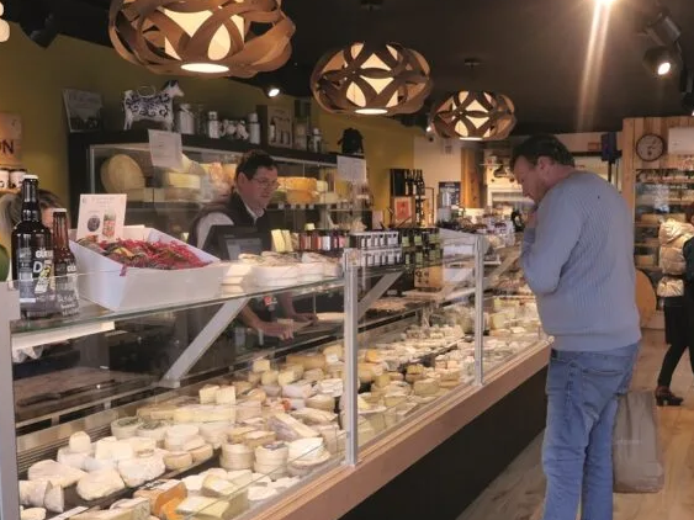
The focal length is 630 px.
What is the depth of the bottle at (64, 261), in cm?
138.0
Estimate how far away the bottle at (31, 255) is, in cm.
136.0
